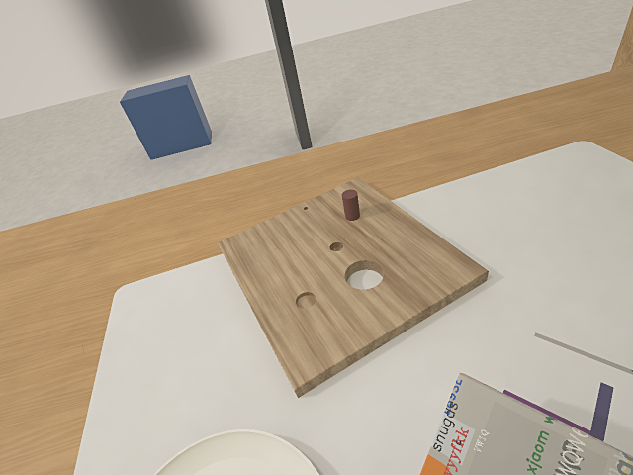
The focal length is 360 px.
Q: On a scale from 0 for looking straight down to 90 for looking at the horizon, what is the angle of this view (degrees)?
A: 50
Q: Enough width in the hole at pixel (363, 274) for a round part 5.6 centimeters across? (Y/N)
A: N
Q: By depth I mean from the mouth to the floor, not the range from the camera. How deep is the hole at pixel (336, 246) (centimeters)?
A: 0.8
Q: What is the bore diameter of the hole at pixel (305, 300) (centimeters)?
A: 1.9
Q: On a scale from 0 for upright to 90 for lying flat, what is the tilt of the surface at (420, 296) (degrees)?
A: 90
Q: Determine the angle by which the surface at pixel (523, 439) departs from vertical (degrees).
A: 60
